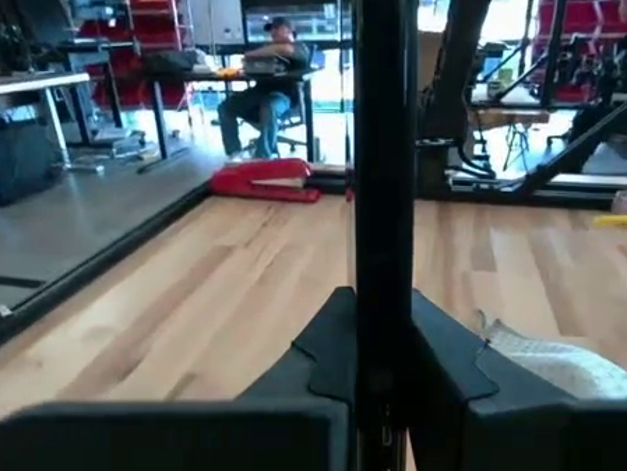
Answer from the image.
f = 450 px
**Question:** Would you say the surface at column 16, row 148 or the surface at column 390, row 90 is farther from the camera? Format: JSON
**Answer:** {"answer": "surface at column 16, row 148"}

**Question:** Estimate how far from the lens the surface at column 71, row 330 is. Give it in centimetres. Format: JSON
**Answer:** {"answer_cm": 44.9}

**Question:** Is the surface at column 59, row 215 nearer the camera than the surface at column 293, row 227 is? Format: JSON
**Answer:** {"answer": false}

